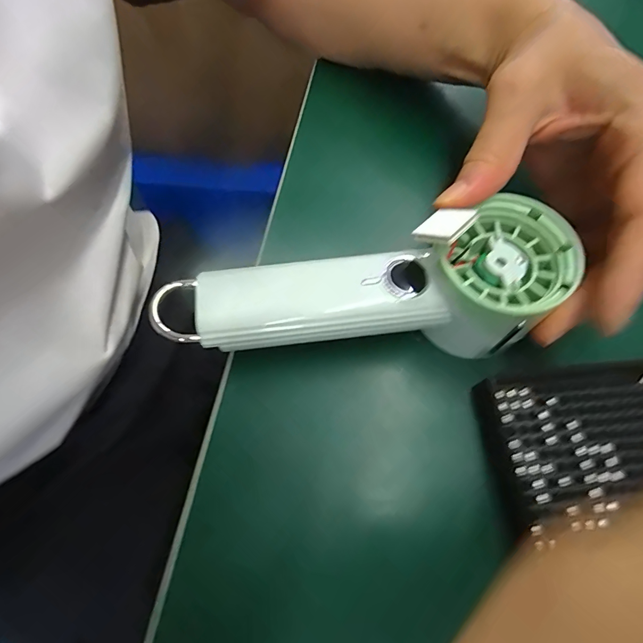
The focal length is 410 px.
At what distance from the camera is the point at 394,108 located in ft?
1.06

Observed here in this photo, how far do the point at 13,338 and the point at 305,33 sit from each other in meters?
0.30

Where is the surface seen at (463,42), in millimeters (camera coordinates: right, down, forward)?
(83, -163, 239)

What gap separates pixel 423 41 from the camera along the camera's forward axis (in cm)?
25.8

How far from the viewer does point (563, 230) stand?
0.19m

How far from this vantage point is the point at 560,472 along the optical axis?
18.4 centimetres

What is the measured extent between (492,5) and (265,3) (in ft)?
0.60

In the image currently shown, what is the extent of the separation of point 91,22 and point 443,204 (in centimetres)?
21.9

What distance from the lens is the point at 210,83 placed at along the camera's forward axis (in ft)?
2.58

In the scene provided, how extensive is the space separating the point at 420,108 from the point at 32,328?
12.32 inches

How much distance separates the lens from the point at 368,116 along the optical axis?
325mm

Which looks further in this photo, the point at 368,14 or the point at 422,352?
the point at 368,14

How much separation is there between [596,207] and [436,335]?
0.12 metres

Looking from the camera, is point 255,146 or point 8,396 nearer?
point 8,396

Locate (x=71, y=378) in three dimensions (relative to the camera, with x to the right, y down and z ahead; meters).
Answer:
(-0.170, 0.038, 0.277)

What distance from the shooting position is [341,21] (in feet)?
0.96

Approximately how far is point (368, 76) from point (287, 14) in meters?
0.08

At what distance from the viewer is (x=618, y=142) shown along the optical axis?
0.17m

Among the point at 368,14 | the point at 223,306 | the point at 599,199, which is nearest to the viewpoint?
the point at 223,306

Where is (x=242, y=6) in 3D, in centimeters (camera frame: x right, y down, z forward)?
(-6.4, -25.7, 33.2)

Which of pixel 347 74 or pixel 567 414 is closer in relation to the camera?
pixel 567 414

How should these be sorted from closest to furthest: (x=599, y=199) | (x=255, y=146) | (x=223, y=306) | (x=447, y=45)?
(x=223, y=306), (x=599, y=199), (x=447, y=45), (x=255, y=146)

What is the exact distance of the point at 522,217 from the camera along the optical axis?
7.76 inches
